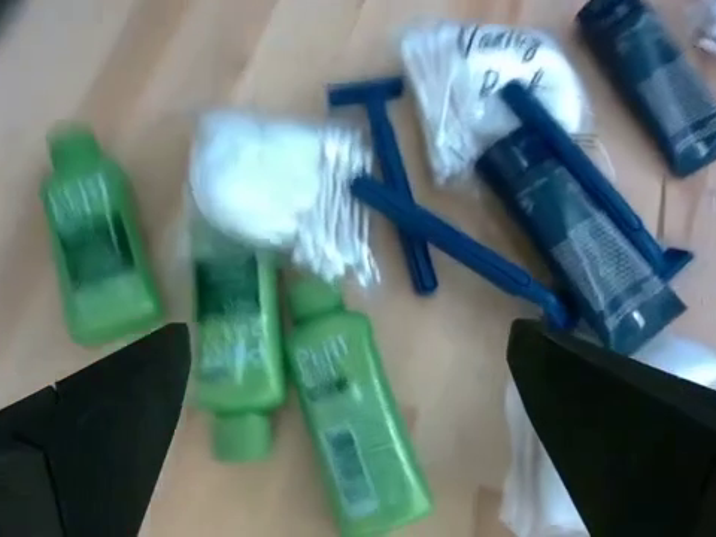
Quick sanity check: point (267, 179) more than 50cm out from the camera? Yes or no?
no
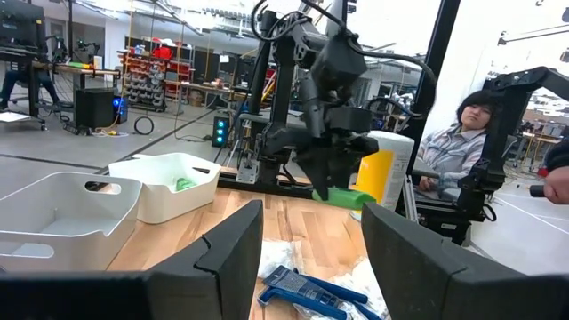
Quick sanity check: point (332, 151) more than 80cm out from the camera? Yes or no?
no
